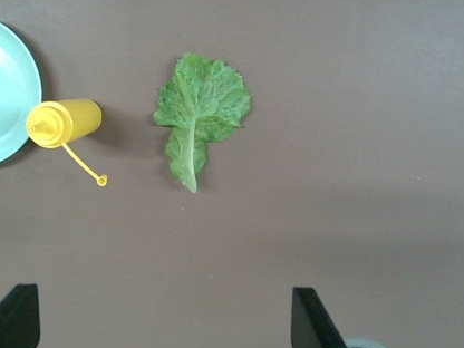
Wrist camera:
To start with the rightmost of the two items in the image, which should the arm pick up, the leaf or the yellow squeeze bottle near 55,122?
the leaf
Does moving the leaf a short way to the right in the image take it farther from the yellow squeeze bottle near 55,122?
yes
